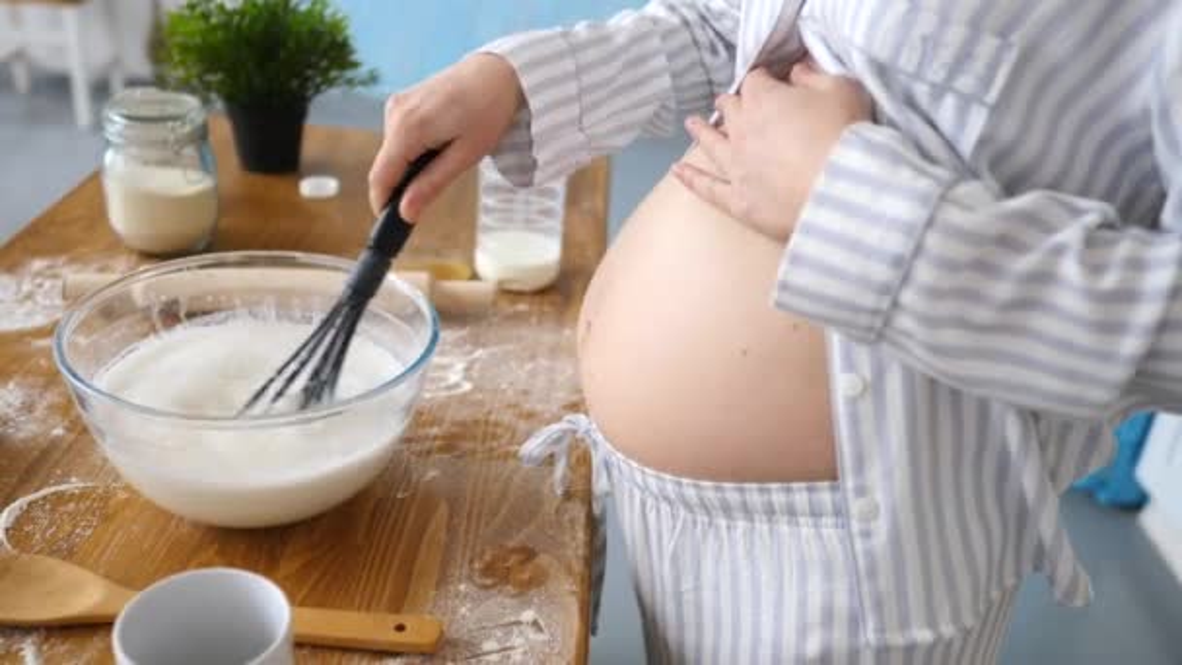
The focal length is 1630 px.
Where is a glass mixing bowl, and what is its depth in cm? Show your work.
Position in the image: (243, 444)
Opposite edges: (61, 370), (415, 397)
Apparent size = √((415 - 61)² + (397 - 370)²) = 355 px
Actual size ≈ 23.7 cm
Distance = focal length · actual size / apparent size = 1630 · 23.7 / 355 = 108.8 cm
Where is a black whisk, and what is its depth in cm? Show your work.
Position in the image: (343, 312)
Opposite edges: (265, 409), (438, 152)
Apparent size = √((438 - 265)² + (409 - 152)²) = 310 px
Actual size ≈ 21.5 cm
Distance = focal length · actual size / apparent size = 1630 · 21.5 / 310 = 113.0 cm
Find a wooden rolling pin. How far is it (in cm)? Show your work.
Position in the image: (420, 280)
Opposite edges: (63, 277), (494, 292)
Apparent size = √((494 - 63)² + (292 - 277)²) = 431 px
Actual size ≈ 36.8 cm
Distance = focal length · actual size / apparent size = 1630 · 36.8 / 431 = 139.2 cm
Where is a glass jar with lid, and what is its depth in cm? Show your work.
Position in the image: (160, 172)
Opposite edges: (146, 88), (172, 253)
Apparent size = √((172 - 146)² + (253 - 88)²) = 167 px
Actual size ≈ 14.9 cm
Distance = focal length · actual size / apparent size = 1630 · 14.9 / 167 = 145.4 cm
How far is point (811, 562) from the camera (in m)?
1.07
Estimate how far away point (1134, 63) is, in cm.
96.6
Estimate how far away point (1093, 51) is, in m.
0.97
